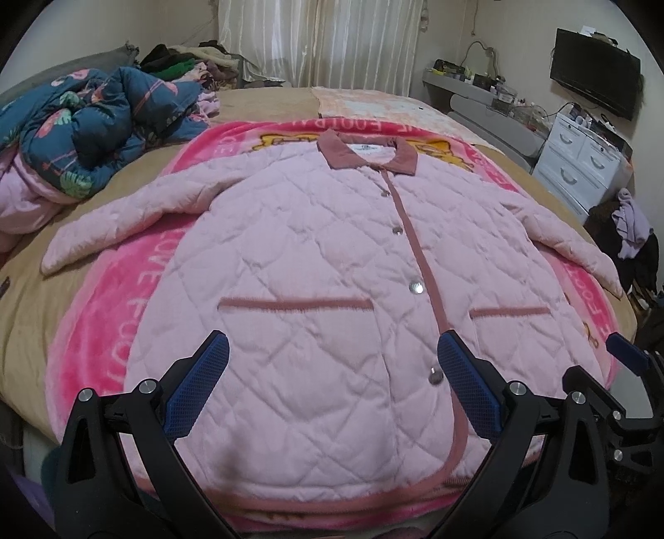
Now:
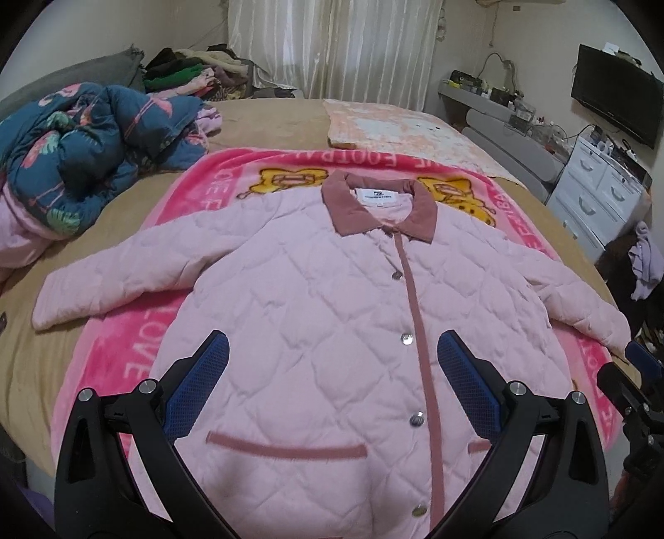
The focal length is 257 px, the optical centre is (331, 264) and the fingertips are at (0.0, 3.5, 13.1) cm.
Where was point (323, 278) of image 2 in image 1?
[321, 194]
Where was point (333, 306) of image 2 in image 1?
[331, 209]
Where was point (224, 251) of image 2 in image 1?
[236, 178]
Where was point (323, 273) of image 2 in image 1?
[322, 191]
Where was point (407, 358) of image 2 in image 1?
[399, 242]
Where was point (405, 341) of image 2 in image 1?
[396, 232]
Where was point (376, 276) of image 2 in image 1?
[367, 193]
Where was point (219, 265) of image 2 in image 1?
[232, 189]
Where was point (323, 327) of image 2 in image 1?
[324, 219]
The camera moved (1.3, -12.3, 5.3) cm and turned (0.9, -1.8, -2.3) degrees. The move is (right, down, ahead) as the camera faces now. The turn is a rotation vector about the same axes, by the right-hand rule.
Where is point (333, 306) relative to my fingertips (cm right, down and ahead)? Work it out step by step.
Match in image 1: (331, 209)
Lens distortion: small
Corrected for the turn = (331, 209) rotated by (-0.9, 1.8, 2.3) degrees = (341, 213)
Shift in y = 213 − 306 = -93 px
Pixels from centre = 213 − 264 = -51 px
Depth = (focal length × move down − pixels from centre × move ahead) ÷ shift = (257 × (-12.3) − (-51) × 5.3) ÷ (-93) = (-3161.1 − (-270.3)) ÷ (-93) = -2890.8 ÷ (-93) = 31.1 cm
Right of the camera = (x − centre x) × depth ÷ focal length = (333 − 331) × 31.1 ÷ 257 = 0.2 cm
Down from the camera = (y − centre y) × depth ÷ focal length = (306 − 264) × 31.1 ÷ 257 = 5.1 cm
From the fingertips = (right, down, depth) − fingertips = (0.2, 5.1, 31.1) − (0.0, 3.5, 13.1) = (0.2, 1.6, 18.0) cm
Between the fingers? no
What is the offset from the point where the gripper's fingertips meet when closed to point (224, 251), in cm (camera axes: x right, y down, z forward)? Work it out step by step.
Match in image 1: (236, 178)
Lens distortion: too large to triangulate
Depth by eye ≈ 34.6 cm
Right of the camera ≈ -15.4 cm
Down from the camera ≈ -1.9 cm
From the fingertips = (right, down, depth) − fingertips = (-15.4, -1.9, 34.6) − (0.0, 3.5, 13.1) = (-15.4, -5.4, 21.5) cm
Between the fingers? no
